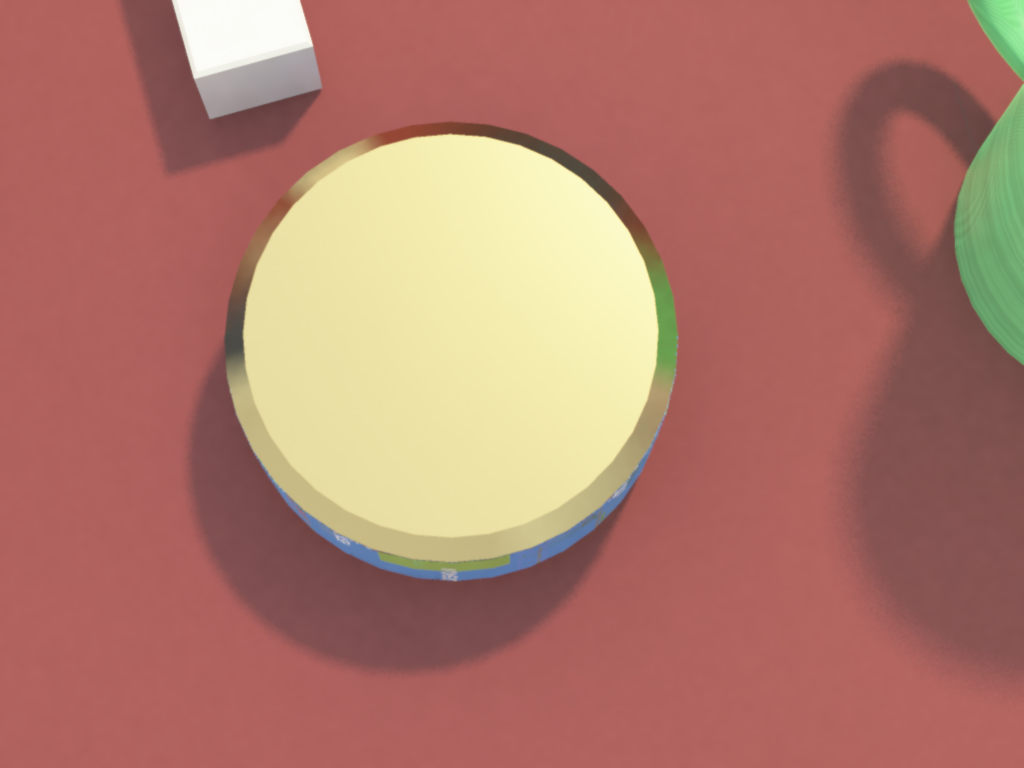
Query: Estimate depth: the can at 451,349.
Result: 15.7 inches
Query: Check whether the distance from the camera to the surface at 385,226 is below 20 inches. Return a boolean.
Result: true
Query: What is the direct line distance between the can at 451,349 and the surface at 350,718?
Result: 3.0 inches
